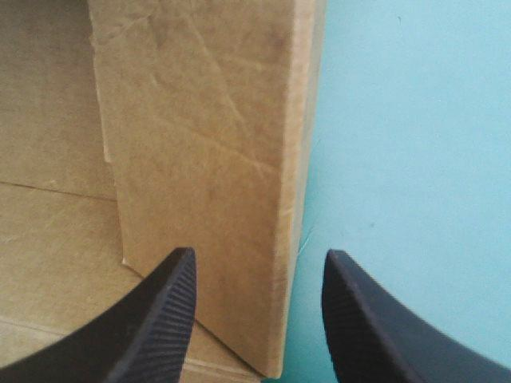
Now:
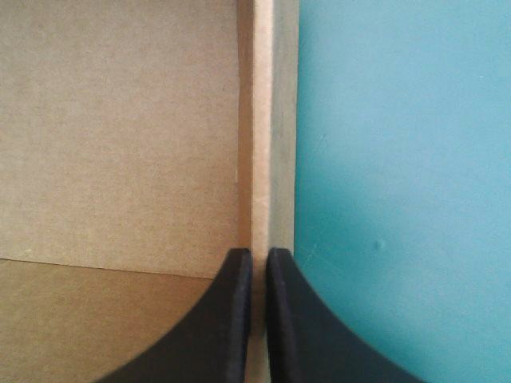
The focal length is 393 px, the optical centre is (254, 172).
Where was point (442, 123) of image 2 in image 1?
[410, 131]
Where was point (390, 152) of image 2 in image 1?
[371, 152]
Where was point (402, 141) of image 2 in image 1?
[380, 144]
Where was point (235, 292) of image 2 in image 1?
on the gripper
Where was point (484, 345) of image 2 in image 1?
[473, 319]
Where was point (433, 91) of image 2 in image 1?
[400, 109]
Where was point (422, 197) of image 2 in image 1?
[401, 186]
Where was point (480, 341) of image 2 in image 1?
[468, 314]
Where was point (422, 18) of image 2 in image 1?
[387, 62]
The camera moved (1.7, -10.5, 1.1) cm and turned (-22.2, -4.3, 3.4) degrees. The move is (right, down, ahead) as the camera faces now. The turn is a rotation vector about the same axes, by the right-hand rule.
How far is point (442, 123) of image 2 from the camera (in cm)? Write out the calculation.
Match in image 1: (410, 131)
Lens distortion: small
With the camera's turn undone = (410, 131) rotated by (22.2, 4.3, -3.4) degrees = (462, -56)
Shift in y = -56 - 123 = -179 px
Pixels from centre = -56 - 172 = -228 px
Depth = (focal length * move down - pixels from centre * move ahead) / shift = (393 * (-10.5) - (-228) * 1.1) / (-179) = (-4126.5 - (-250.8)) / (-179) = -3875.7 / (-179) = 21.7 cm
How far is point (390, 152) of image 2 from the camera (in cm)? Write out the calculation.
Match in image 1: (371, 152)
Lens distortion: small
With the camera's turn undone = (371, 152) rotated by (22.2, 4.3, -3.4) degrees = (412, -24)
Shift in y = -24 - 152 = -176 px
Pixels from centre = -24 - 172 = -196 px
Depth = (focal length * move down - pixels from centre * move ahead) / shift = (393 * (-10.5) - (-196) * 1.1) / (-176) = (-4126.5 - (-215.6)) / (-176) = -3910.9 / (-176) = 22.2 cm
